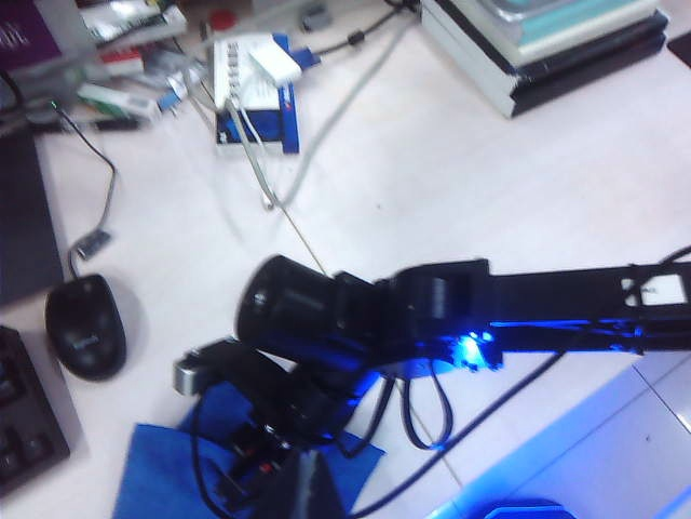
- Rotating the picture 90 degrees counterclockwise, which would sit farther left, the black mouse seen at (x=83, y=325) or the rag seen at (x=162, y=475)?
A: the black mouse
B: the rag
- A
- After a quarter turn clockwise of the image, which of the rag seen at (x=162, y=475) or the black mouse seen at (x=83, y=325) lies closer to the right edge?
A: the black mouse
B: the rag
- A
